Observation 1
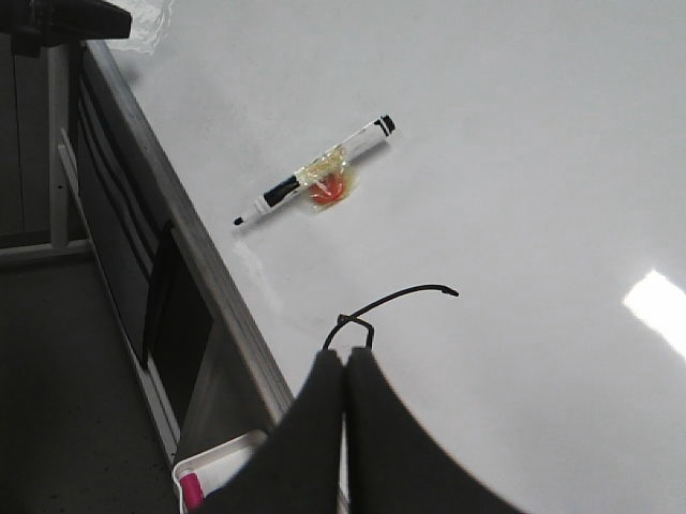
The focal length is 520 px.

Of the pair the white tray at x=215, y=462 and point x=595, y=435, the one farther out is the white tray at x=215, y=462.
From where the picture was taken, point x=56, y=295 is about 1261 millimeters away.
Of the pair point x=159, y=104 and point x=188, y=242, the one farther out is point x=159, y=104.
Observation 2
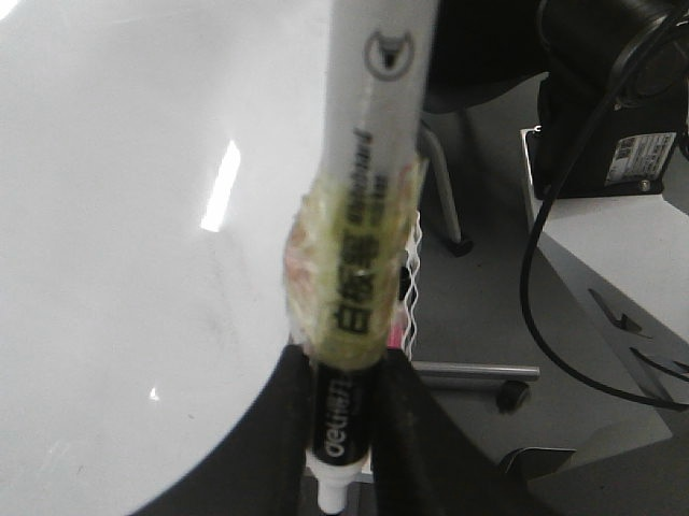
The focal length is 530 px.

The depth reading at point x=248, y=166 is 312 millimeters.
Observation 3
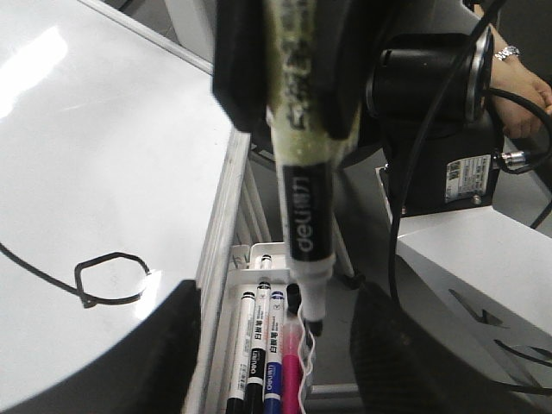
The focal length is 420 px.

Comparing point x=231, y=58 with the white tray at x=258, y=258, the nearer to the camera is point x=231, y=58.
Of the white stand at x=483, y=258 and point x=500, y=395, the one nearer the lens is point x=500, y=395.
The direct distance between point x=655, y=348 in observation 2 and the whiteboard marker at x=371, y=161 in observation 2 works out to 423 millimeters.
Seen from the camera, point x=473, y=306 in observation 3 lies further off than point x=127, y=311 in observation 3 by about 163 millimeters.
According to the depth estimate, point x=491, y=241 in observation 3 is 397 millimeters from the camera.
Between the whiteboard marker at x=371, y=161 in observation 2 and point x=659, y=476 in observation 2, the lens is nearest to the whiteboard marker at x=371, y=161 in observation 2.
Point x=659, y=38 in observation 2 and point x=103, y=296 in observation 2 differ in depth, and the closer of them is point x=103, y=296 in observation 2.
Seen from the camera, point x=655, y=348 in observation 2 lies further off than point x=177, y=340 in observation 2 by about 180 millimeters.
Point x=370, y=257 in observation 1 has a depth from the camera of 376 millimeters.
